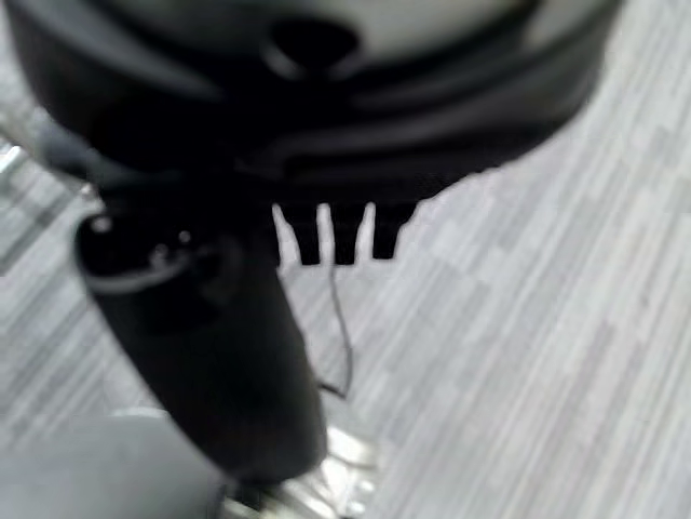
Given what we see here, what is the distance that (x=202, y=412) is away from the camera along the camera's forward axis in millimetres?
69

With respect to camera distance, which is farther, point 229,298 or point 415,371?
point 415,371

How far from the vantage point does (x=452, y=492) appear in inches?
22.97

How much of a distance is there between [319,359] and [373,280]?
19.1cm

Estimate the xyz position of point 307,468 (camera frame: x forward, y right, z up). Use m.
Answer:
(0.092, -0.011, -0.056)

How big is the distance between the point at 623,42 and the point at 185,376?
47.68 inches

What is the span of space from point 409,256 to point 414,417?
31.5 cm

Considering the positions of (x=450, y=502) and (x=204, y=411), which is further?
(x=450, y=502)

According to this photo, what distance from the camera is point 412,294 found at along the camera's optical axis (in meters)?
0.667

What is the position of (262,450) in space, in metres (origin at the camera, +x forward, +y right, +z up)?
(0.080, -0.020, -0.044)

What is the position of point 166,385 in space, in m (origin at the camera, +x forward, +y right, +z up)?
(0.066, -0.036, -0.023)

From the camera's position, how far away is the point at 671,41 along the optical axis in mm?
815

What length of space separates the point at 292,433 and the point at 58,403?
2.366 feet

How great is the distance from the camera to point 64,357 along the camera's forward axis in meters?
0.587

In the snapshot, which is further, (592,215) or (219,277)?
(592,215)

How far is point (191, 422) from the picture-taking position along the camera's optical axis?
7.1 cm

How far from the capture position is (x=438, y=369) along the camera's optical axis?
634 millimetres

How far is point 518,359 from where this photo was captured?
0.655 m

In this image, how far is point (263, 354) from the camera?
0.069 metres

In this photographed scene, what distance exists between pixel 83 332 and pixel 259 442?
699 millimetres

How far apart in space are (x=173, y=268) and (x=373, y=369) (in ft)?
1.986
